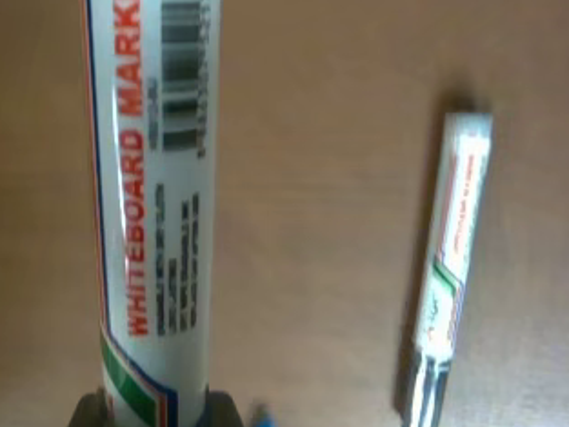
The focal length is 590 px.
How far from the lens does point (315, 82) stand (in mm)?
265

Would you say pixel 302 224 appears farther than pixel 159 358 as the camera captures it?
Yes

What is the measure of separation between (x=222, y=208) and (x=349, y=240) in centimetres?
5.8

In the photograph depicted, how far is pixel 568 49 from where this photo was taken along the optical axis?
264 mm

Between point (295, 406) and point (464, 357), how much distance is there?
0.08 meters

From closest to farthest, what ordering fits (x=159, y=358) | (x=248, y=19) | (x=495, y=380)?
(x=159, y=358) < (x=248, y=19) < (x=495, y=380)

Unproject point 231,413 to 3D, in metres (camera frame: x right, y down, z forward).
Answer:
(-0.008, 0.028, 0.083)

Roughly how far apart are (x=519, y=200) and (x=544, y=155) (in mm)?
21

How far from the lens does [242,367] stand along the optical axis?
0.28 m

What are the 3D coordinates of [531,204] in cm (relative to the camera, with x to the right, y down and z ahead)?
(10.0, -0.4, 27.2)

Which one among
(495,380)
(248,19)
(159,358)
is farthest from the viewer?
(495,380)

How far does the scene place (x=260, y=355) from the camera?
28.2 centimetres

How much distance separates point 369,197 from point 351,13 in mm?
79

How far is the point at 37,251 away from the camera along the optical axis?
0.28 meters

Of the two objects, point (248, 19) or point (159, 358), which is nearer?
point (159, 358)

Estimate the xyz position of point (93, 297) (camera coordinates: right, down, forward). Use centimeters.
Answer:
(-9.4, 4.1, 27.9)

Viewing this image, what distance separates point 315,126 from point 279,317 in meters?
0.09

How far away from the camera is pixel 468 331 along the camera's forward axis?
280mm

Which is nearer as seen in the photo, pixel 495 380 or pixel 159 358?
pixel 159 358

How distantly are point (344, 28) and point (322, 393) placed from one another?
165mm

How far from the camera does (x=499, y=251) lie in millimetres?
275

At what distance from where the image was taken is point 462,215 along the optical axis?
0.26 m

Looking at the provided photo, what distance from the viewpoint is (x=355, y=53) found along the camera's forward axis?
26.4 cm
